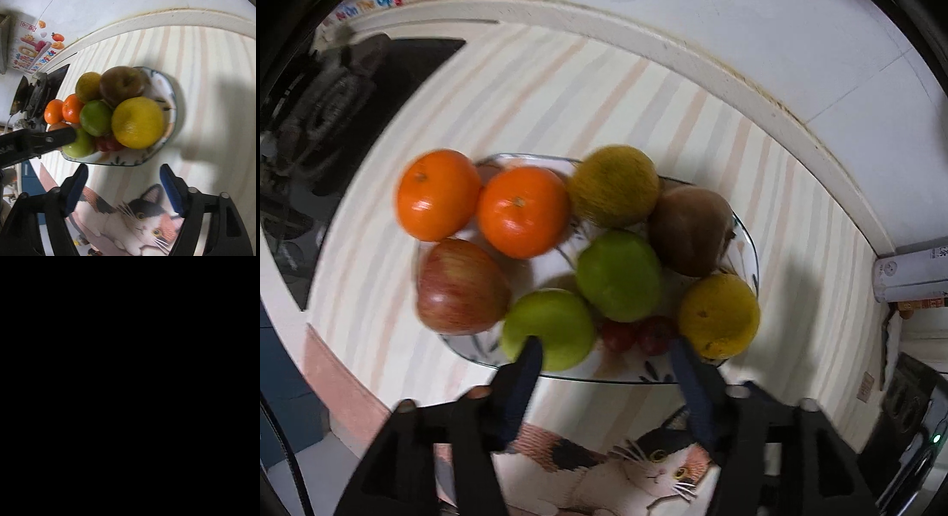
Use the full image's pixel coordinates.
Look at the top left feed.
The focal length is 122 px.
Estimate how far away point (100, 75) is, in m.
0.19
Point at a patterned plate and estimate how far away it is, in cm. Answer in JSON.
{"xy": [172, 102], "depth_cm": 14.1}
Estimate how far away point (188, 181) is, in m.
0.14
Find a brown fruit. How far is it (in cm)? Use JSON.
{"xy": [122, 84], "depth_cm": 15.0}
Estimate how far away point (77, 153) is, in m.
0.19
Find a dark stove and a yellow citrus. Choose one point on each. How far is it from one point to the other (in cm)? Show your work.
Dark stove: pixel (33, 94), depth ≈ 51.2 cm
Yellow citrus: pixel (137, 123), depth ≈ 12.2 cm
Difference across the image ≈ 54.6 cm
Depth difference = 51.2 - 12.2 = 39.0 cm
Straight-line distance = sqrt(difference across the image^2 + depth difference^2) = sqrt(54.6^2 + 39.0^2) = 67.1 cm
